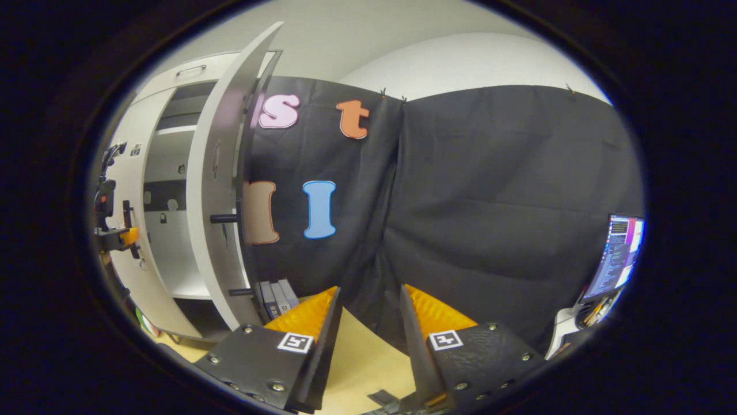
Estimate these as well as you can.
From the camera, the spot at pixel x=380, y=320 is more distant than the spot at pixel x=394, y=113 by 8.7 inches.
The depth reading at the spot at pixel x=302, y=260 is 35.9 inches.
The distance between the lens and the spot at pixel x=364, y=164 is 39.8 inches.
